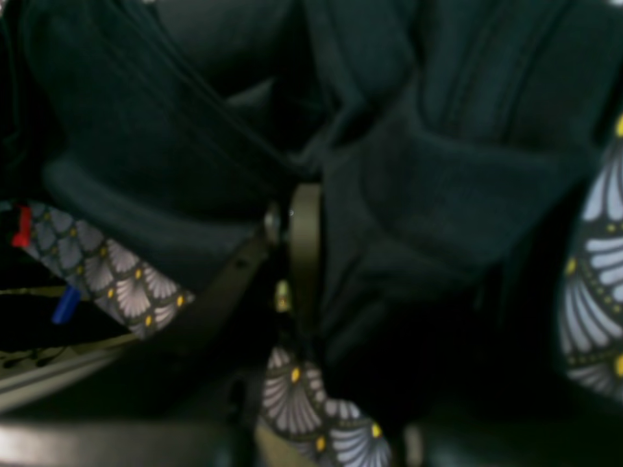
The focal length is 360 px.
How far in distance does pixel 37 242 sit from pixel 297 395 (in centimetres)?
24.2

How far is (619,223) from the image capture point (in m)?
0.096

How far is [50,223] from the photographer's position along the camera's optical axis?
26.6cm

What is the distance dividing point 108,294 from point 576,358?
0.244 metres

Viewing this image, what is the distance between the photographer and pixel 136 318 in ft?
0.715

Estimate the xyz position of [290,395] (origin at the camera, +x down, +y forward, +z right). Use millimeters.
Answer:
(72, 159, -9)

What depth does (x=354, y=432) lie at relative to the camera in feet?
0.468

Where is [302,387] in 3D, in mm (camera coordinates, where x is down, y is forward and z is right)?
(67, 155, -4)

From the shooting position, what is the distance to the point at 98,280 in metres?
0.236

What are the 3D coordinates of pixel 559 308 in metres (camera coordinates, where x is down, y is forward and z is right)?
(0.022, 0.099, 0.072)

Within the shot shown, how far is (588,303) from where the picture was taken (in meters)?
0.098

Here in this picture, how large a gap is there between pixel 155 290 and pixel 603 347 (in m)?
0.206

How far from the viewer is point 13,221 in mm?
285

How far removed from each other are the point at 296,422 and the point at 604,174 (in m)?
0.147

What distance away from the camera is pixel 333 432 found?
0.484ft

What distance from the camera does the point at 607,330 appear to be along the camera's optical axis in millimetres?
98
